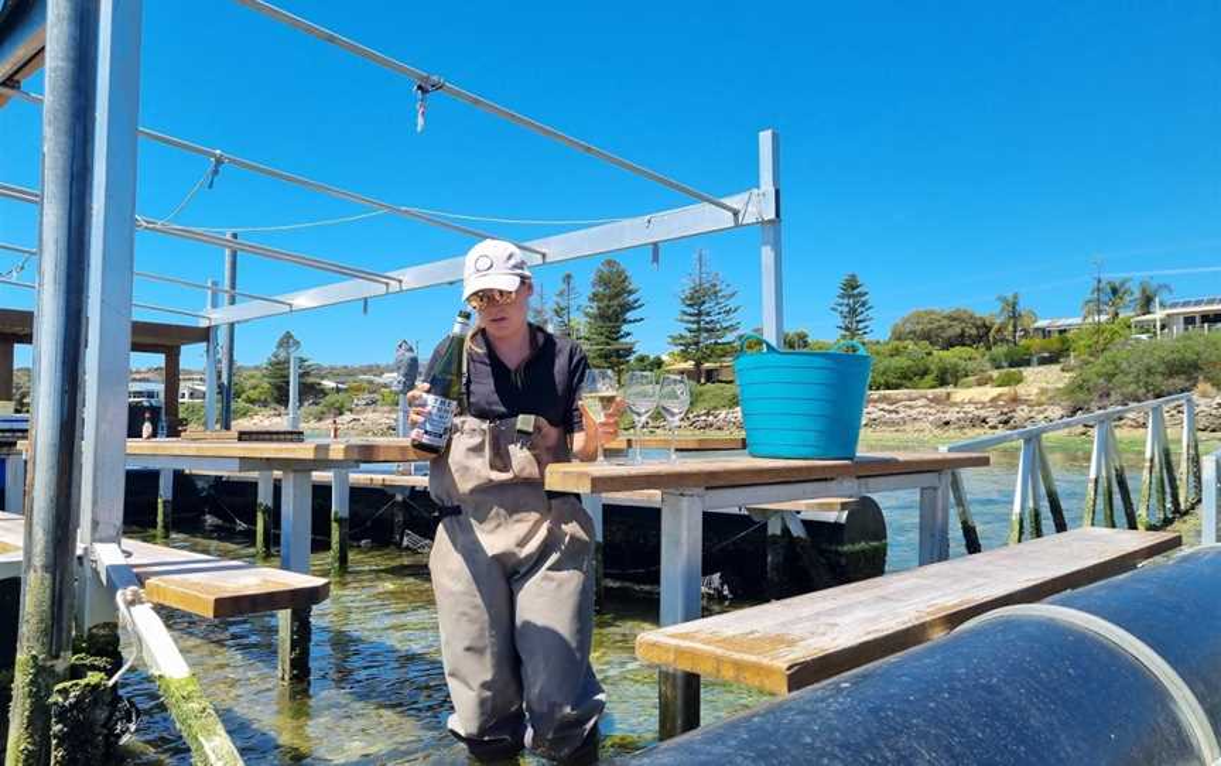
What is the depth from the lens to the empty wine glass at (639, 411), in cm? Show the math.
Edge pixels: (640, 371), (640, 462)
Real size parallel to the image plane ≈ 26.4 cm
Size in pixels = 462 − 371 = 91 px
Focal length ≈ 830 px
Depth = focal length × real size / size in pixels = 830 × 26.4 / 91 = 240.8 cm
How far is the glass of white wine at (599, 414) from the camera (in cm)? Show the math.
Edge pixels: (589, 369), (603, 456)
Real size parallel to the image plane ≈ 23.0 cm
Size in pixels = √((603 − 589)² + (456 − 369)²) = 88 px
Depth = focal length × real size / size in pixels = 830 × 23.0 / 88 = 216.9 cm
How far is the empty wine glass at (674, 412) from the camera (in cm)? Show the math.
Edge pixels: (675, 374), (670, 460)
Real size parallel to the image plane ≈ 25.3 cm
Size in pixels = √((675 − 670)² + (460 − 374)²) = 86 px
Depth = focal length × real size / size in pixels = 830 × 25.3 / 86 = 244.2 cm
